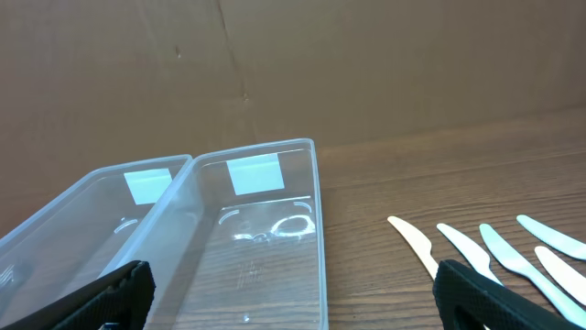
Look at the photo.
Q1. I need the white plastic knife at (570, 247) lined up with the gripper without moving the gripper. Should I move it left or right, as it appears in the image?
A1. Left.

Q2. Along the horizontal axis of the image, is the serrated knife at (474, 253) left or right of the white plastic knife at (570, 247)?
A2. Left.

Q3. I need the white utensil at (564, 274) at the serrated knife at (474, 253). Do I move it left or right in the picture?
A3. Left.

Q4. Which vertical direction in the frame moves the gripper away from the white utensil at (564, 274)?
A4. Up.

